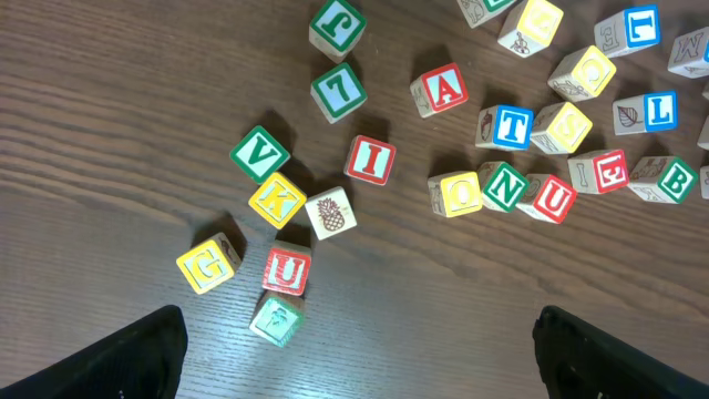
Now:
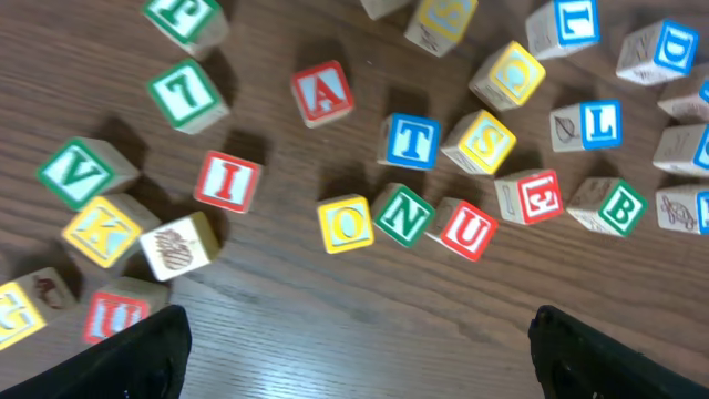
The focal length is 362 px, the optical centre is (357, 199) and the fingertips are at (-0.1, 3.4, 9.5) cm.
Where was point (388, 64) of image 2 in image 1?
[483, 65]
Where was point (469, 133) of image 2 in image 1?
[556, 120]
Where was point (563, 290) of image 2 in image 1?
[623, 251]
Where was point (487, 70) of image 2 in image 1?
[569, 68]
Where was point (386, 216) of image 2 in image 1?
[492, 187]
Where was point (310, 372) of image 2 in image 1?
[419, 319]
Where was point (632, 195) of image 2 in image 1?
[685, 169]
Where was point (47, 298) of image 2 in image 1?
[229, 255]
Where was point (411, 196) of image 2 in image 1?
[511, 171]
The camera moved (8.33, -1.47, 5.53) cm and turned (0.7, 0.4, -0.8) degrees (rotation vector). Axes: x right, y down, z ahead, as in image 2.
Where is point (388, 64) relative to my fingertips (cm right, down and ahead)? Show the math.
Same point in image 1: (483, 65)
Lens distortion: small
Without the rotation = (483, 65) rotated by (-0.7, -0.4, 0.8) degrees = (481, 72)
Shift in x = 481 - 388 = 93 px
Pixels from centre = 481 - 357 = 124 px
Depth = (focal length * move right - pixels from centre * move ahead) / shift = (362 * 8.33 - 124 * 5.53) / 93 = (3015.46 - 685.72) / 93 = 2329.74 / 93 = 25.1 cm
Right of the camera = (x - centre x) * depth / focal length = (388 - 357) * 25.1 / 362 = 2.1 cm
Down from the camera = (y - centre y) * depth / focal length = (64 - 199) * 25.1 / 362 = -9.4 cm
From the fingertips = (right, down, depth) - fingertips = (2.1, -9.4, 25.1) - (-0.1, 3.4, 9.5) = (2.2, -12.8, 15.6) cm
Between the fingers? no
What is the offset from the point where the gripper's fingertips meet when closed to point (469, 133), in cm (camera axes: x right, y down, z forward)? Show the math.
Same point in image 1: (556, 120)
Lens distortion: small
Without the rotation = (556, 120) rotated by (-0.7, -0.4, 0.8) degrees = (553, 128)
Shift in x = 553 - 469 = 84 px
Pixels from centre = 553 - 357 = 196 px
Depth = (focal length * move right - pixels from centre * move ahead) / shift = (362 * 8.33 - 196 * 5.53) / 84 = (3015.46 - 1083.88) / 84 = 1931.58 / 84 = 23.0 cm
Right of the camera = (x - centre x) * depth / focal length = (469 - 357) * 23.0 / 362 = 7.1 cm
Down from the camera = (y - centre y) * depth / focal length = (133 - 199) * 23.0 / 362 = -4.2 cm
From the fingertips = (right, down, depth) - fingertips = (7.1, -4.2, 23.0) - (-0.1, 3.4, 9.5) = (7.2, -7.6, 13.5) cm
Between the fingers? no
